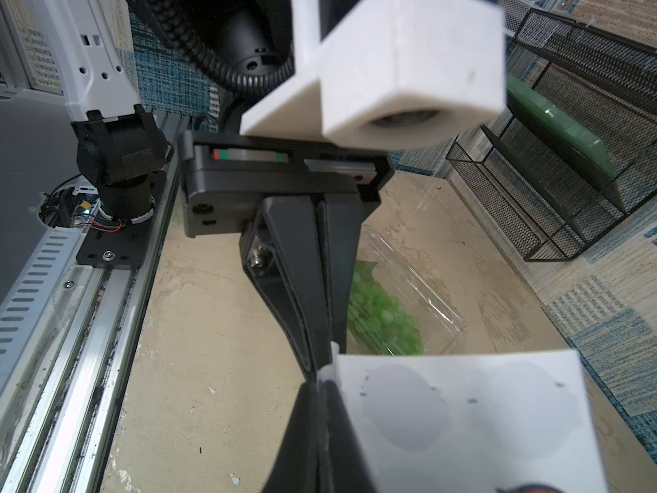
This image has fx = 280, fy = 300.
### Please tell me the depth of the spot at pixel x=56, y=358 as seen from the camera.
27.3 centimetres

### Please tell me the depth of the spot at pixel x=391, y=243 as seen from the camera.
56.8 centimetres

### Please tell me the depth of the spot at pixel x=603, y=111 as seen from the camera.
54.4 centimetres

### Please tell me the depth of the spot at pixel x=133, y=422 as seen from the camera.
26.2 centimetres

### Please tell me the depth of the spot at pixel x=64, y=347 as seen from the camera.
28.2 centimetres

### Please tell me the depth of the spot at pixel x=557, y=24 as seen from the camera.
55.4 centimetres

